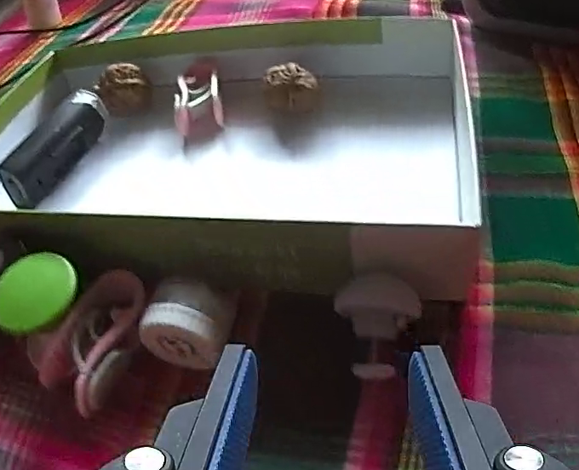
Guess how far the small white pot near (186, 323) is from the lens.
~0.147 meters
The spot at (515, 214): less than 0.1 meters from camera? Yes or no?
No
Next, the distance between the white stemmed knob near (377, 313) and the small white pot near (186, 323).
~0.056 meters
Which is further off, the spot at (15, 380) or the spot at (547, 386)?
The spot at (15, 380)
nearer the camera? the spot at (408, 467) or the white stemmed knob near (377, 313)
The spot at (408, 467)
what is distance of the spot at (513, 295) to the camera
~0.163 meters
